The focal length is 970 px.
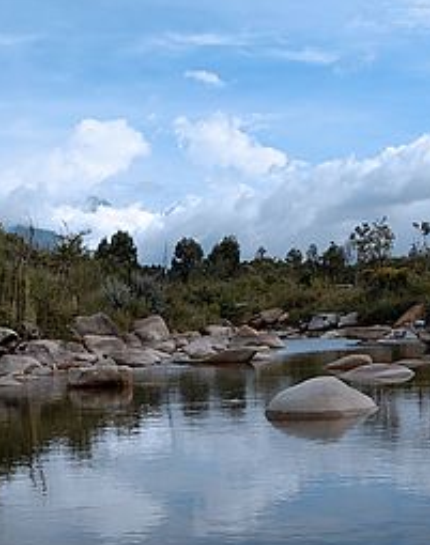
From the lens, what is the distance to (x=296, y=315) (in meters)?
46.8

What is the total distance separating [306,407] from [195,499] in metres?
5.09

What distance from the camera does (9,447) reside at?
10946 mm

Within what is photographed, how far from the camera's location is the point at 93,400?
53.8ft

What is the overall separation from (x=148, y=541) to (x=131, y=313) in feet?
91.1

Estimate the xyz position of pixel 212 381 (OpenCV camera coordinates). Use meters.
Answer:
(-0.04, 2.18, 19.11)

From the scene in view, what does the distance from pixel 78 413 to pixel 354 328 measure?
27.6m

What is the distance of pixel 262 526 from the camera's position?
6.68 meters

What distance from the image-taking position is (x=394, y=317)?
1622 inches

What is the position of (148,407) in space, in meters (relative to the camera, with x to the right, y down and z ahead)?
(-1.03, 2.09, 14.84)

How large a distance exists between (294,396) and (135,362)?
12824 millimetres

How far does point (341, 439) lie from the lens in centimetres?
1075

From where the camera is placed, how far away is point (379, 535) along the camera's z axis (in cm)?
634

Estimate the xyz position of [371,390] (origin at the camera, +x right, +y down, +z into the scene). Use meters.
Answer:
(2.60, 1.97, 16.00)

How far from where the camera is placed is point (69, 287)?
102 ft

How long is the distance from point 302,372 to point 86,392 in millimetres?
4697

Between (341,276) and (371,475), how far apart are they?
50.1 metres

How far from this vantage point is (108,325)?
30243 mm
